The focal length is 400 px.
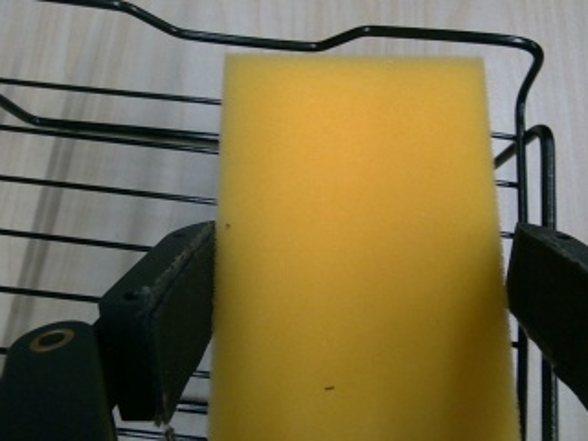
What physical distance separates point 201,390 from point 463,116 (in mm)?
132

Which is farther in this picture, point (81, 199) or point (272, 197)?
point (81, 199)

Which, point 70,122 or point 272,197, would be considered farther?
point 70,122

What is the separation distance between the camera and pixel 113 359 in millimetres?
68

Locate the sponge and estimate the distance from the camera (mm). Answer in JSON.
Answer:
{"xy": [353, 228], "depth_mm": 105}

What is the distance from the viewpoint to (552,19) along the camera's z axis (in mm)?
177

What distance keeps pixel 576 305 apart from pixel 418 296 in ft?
0.12

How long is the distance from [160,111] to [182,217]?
4.8 centimetres

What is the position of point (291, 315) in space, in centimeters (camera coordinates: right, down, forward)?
(0.0, 2.4, 10.1)

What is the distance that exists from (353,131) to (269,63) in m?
0.03

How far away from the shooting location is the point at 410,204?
0.10 metres

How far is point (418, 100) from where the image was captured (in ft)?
0.36

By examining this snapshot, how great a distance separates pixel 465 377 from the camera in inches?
3.75

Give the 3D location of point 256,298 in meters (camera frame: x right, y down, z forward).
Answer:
(-0.009, 0.019, 0.098)

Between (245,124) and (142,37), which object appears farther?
(142,37)

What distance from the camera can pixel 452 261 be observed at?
0.332 feet

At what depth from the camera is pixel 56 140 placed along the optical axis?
0.575 feet

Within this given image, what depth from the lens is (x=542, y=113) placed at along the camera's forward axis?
168mm
